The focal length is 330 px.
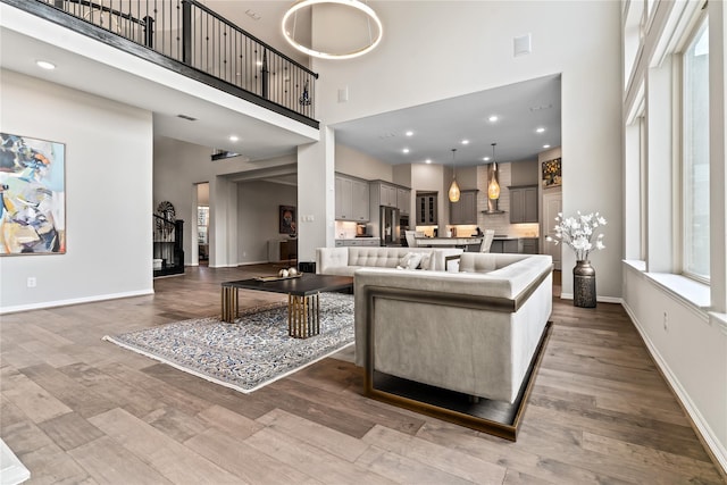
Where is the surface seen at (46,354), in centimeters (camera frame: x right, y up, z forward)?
(-249, -88, 262)

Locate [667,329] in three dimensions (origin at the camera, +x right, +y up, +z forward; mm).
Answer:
(2022, -582, 2225)

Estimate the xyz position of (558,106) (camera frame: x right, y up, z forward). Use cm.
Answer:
(350, 245, 601)

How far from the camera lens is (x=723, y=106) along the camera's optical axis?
1460 mm

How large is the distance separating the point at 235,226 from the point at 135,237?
17.6ft

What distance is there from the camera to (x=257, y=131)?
6.38m

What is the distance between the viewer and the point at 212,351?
267cm

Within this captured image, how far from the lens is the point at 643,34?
319 centimetres

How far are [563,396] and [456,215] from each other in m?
9.34

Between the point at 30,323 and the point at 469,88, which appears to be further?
the point at 469,88

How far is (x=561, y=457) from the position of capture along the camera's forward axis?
1378 millimetres

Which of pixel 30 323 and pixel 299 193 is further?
pixel 299 193

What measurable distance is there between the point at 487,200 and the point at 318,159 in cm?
598

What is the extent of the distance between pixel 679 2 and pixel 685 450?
2.64m

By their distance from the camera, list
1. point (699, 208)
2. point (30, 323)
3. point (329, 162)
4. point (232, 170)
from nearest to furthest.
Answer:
1. point (699, 208)
2. point (30, 323)
3. point (329, 162)
4. point (232, 170)

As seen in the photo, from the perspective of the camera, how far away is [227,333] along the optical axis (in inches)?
125

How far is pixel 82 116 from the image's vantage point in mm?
4695

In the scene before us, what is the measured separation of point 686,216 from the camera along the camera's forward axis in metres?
2.63

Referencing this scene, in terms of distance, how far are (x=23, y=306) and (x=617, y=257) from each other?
7.82m

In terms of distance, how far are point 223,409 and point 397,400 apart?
0.93 meters

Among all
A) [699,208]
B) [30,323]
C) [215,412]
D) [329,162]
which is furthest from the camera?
[329,162]

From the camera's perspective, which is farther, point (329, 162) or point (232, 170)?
point (232, 170)

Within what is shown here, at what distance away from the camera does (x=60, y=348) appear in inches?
110
